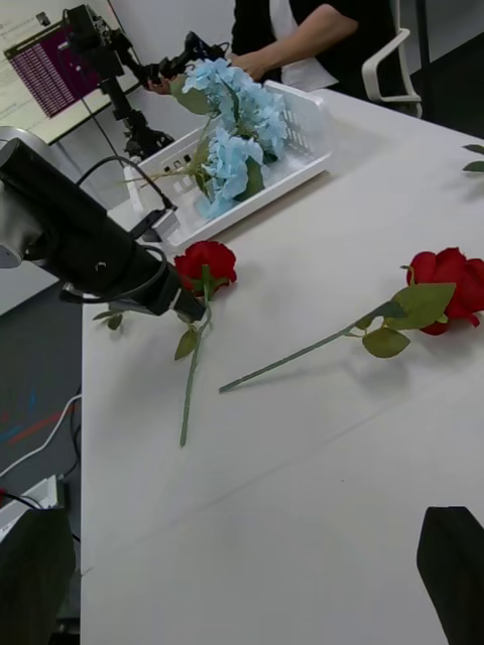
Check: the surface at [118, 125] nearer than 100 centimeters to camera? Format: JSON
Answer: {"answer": false}
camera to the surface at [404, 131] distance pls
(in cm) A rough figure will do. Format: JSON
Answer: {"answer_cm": 71}
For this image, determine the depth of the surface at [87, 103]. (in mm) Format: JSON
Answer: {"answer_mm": 1904}
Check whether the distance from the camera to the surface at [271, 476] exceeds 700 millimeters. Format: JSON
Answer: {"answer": false}
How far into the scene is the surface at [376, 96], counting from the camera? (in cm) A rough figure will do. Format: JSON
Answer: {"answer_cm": 115}
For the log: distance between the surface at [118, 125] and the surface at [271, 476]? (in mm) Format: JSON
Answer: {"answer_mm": 2216}
